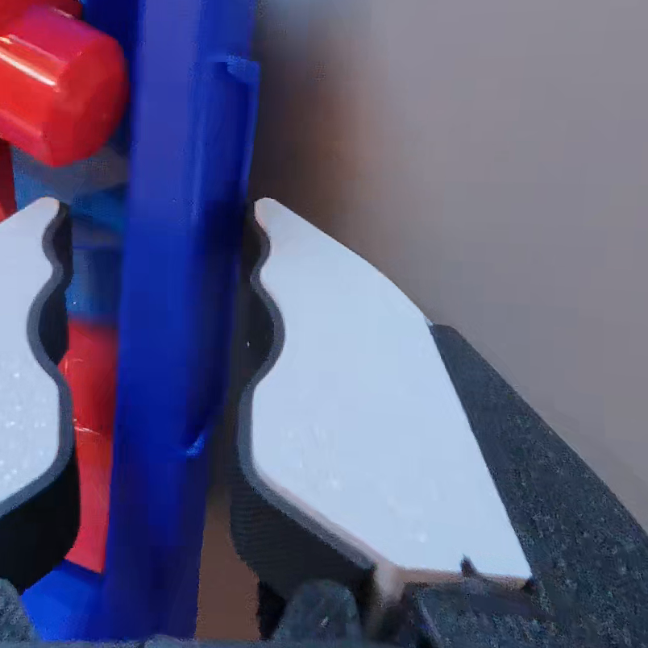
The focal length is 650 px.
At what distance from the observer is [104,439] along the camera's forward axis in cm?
14.1

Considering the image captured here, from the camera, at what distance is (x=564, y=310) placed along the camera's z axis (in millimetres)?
164

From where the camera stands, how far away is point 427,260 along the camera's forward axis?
164 mm

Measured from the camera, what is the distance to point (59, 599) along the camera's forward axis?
0.477 ft

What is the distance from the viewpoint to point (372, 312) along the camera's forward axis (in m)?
0.10

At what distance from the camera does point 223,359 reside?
0.469 ft

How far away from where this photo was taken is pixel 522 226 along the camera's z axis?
159 millimetres
